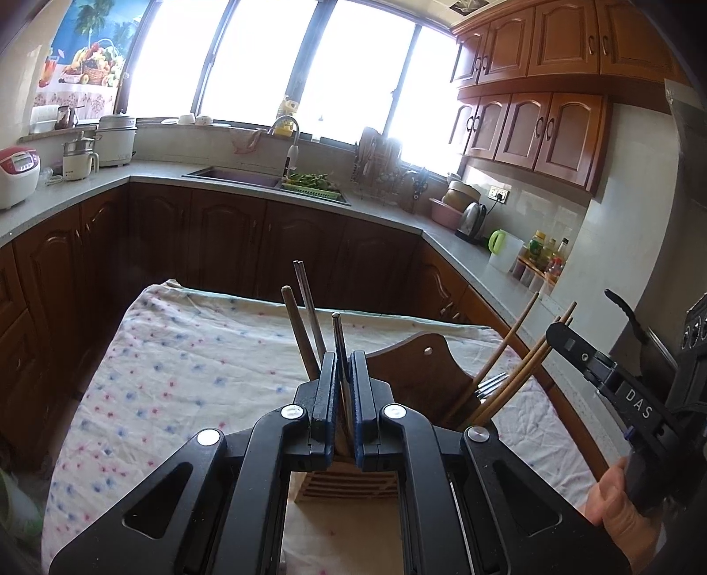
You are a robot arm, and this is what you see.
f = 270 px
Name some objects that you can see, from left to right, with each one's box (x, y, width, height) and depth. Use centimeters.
1. kitchen sink: [182, 166, 168, 39], 135.5 cm
2. wooden chopstick: [281, 285, 39, 95], 12.4 cm
3. electric kettle: [455, 202, 32, 42], 130.1 cm
4. wooden chopstick: [458, 302, 118, 128], 18.5 cm
5. seasoning bottle: [528, 230, 17, 34], 102.8 cm
6. seasoning bottle: [536, 238, 19, 33], 97.5 cm

